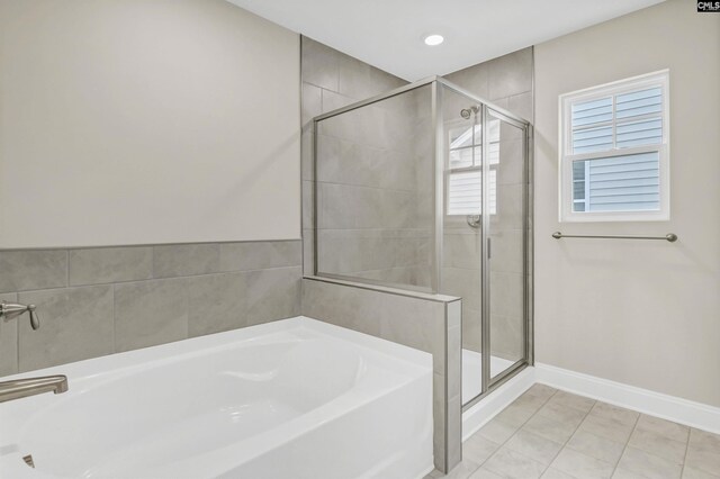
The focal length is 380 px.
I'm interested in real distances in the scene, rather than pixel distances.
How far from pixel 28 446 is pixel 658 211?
3.27 metres

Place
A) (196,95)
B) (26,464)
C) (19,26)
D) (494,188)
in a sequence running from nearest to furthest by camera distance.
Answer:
1. (26,464)
2. (19,26)
3. (196,95)
4. (494,188)

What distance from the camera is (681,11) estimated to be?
2.23 meters

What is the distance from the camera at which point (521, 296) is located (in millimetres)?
2852

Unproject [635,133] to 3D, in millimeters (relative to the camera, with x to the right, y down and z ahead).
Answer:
(1747, -675, 2430)

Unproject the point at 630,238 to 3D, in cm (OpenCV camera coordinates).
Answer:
(171, 0, 241)

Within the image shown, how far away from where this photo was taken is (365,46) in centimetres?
280

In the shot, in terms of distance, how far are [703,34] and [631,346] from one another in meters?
1.88

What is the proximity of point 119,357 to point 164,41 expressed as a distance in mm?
1632

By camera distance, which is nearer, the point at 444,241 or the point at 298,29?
the point at 444,241

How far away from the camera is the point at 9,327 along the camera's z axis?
1612mm

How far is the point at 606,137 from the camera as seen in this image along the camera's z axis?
255 cm

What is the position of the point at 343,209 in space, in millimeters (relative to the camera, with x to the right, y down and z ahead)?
(-112, -205, 2629)

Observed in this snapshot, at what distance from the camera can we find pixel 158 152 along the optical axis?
1.99 m

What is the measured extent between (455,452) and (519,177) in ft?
6.18

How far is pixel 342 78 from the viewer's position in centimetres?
289

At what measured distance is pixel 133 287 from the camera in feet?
6.27

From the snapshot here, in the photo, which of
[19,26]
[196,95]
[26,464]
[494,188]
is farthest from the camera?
[494,188]

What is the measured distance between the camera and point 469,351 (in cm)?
234

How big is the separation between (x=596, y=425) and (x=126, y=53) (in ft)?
10.7

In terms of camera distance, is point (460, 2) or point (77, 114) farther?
point (460, 2)

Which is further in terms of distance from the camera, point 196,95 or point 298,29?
point 298,29

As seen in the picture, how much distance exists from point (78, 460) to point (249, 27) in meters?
2.39
